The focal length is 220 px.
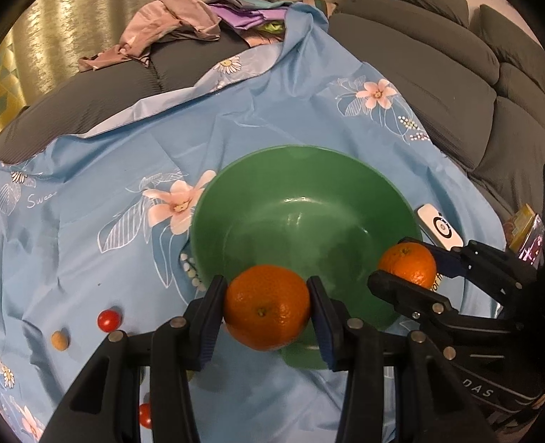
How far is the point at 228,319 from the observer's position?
0.094m

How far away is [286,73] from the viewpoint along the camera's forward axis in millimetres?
498

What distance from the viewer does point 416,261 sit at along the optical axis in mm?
109

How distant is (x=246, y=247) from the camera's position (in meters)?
0.233

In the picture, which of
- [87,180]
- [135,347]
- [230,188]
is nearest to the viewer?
[135,347]

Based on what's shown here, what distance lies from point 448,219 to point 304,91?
1.558 ft

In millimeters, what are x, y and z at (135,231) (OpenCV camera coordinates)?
(-170, 11, 231)

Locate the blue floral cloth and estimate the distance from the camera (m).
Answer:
(91, 208), 0.261 m

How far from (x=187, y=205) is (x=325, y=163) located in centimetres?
17.3

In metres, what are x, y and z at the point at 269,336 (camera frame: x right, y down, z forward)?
(-0.001, 0.050, 0.086)

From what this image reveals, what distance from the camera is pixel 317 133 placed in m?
0.403

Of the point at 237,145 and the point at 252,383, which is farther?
the point at 237,145

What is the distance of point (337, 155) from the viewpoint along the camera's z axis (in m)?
0.236

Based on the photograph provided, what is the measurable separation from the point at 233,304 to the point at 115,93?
524mm

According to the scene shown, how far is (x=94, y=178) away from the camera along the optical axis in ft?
1.011

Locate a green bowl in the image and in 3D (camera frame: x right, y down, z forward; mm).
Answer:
(304, 208), at (40, -17, 270)

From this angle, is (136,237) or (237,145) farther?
(237,145)

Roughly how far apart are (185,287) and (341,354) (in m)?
0.182

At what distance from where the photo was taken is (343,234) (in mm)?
251
